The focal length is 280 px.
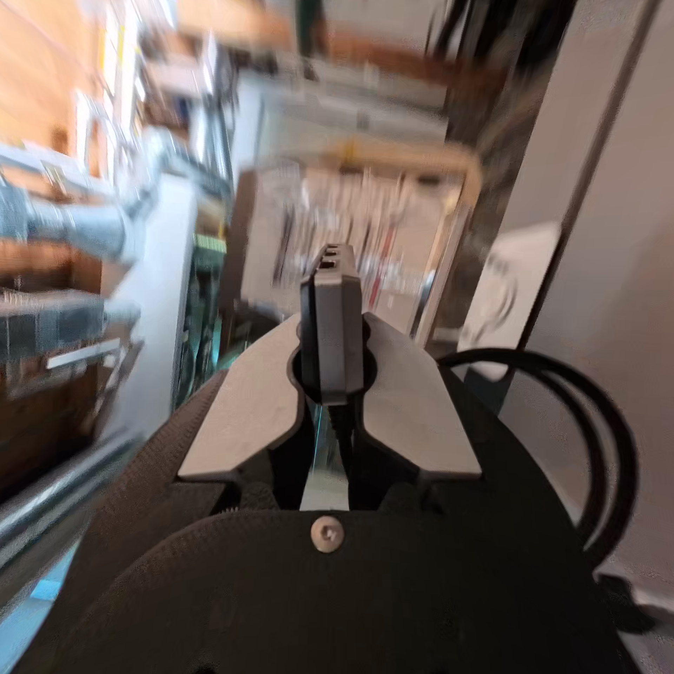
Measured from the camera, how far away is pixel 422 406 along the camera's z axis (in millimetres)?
81

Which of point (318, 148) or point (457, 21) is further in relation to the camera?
point (318, 148)

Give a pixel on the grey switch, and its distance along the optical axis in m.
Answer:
[334,324], 0.079 m

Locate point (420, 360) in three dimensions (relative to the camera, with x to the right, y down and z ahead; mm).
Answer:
(29, 8, 98)

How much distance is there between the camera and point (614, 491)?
0.241m

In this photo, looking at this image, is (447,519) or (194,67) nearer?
(447,519)

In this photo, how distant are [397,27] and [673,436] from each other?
5.010m

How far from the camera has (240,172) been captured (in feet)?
1.717

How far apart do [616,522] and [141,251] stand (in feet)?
10.629

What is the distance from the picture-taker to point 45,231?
1.821 m

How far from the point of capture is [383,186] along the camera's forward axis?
388 mm

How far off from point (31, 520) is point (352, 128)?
488.6 cm

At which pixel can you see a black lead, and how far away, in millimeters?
[569, 401], 268 millimeters

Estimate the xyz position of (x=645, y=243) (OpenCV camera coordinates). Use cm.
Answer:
(28.3, -8.6, 26.0)

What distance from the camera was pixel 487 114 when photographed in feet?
8.395

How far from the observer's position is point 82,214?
6.602 ft

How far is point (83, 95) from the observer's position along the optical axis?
6.639 feet

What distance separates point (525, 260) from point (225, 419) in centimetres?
48.0

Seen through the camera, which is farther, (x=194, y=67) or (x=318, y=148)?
(x=318, y=148)
